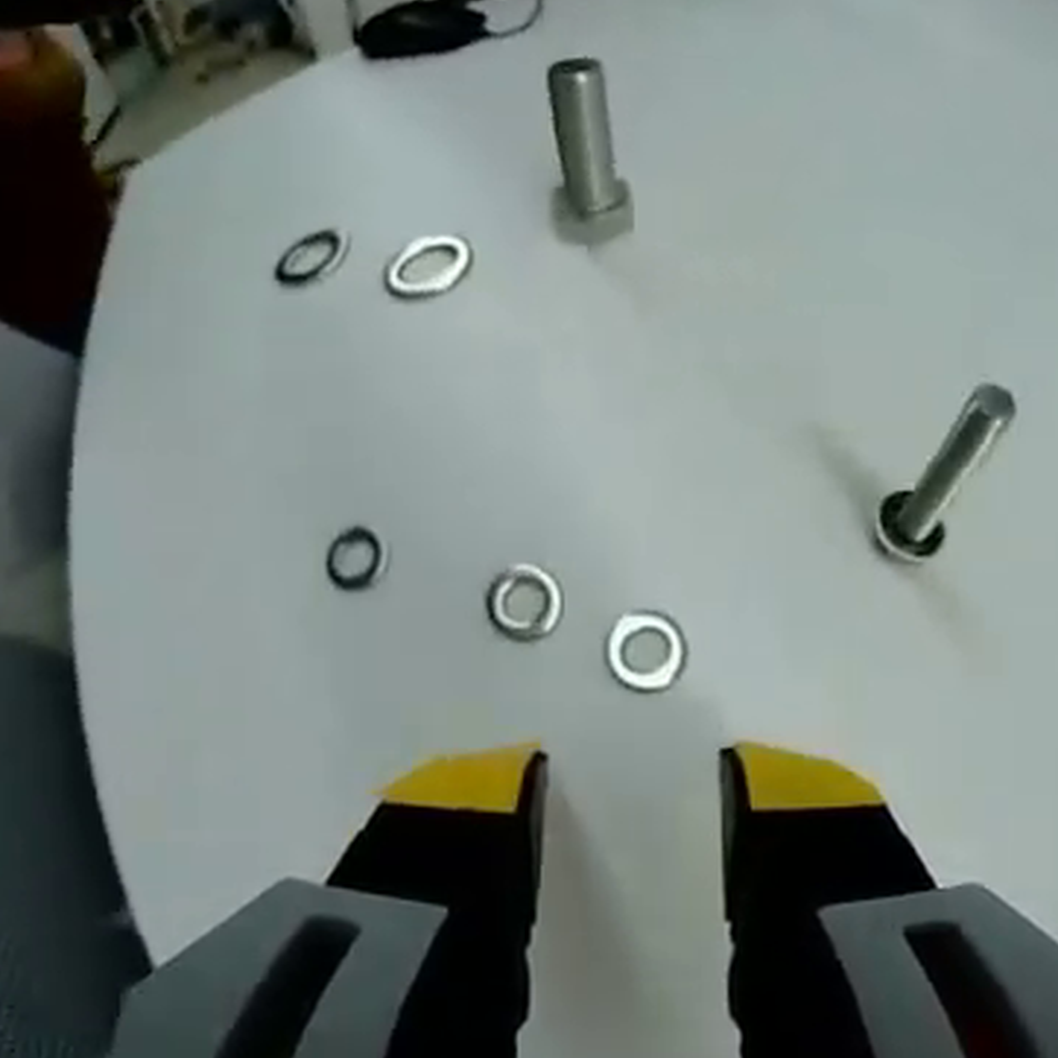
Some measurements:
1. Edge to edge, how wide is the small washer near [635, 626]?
1.8 centimetres
